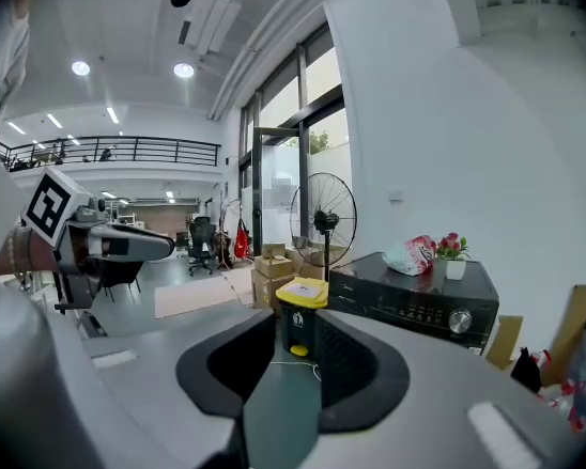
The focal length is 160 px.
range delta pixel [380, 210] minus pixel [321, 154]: -0.82 m
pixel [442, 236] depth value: 0.82 m
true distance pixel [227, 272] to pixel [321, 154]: 2.68 m
